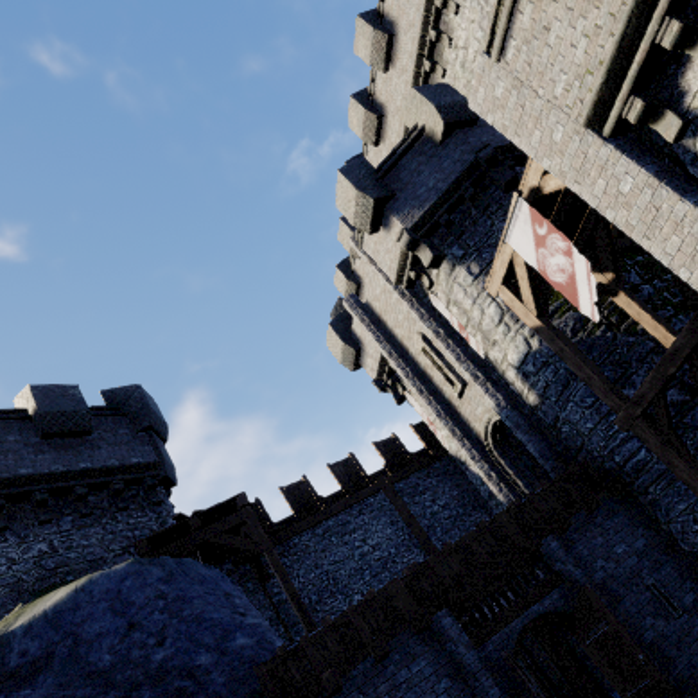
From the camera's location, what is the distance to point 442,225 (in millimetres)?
17201

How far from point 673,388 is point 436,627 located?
780 centimetres

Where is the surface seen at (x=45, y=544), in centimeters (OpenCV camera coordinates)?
(-766, 511, 1574)

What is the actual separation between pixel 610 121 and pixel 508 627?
950cm

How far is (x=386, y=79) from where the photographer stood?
75.0 ft

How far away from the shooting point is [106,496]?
699 inches

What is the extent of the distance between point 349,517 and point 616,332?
11095mm

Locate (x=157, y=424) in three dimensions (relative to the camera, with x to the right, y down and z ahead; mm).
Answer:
(-6235, 2596, 20158)

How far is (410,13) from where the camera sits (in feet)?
67.2

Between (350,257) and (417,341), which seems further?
(350,257)

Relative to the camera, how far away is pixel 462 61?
19.5m

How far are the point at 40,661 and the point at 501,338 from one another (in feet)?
41.5

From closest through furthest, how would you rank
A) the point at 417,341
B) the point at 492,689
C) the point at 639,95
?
1. the point at 639,95
2. the point at 492,689
3. the point at 417,341

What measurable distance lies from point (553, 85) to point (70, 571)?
1564 centimetres

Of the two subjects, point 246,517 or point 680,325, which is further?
point 246,517

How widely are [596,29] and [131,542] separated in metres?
16.5

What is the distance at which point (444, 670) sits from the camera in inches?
413

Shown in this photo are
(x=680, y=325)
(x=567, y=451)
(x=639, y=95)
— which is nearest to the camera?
(x=639, y=95)

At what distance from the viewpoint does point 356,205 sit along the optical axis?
18505 mm

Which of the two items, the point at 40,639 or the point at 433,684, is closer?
the point at 433,684

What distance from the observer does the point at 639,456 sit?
12.9 m

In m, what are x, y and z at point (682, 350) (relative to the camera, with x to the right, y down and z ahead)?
(5.79, 0.03, 9.24)

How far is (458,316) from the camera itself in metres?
17.4
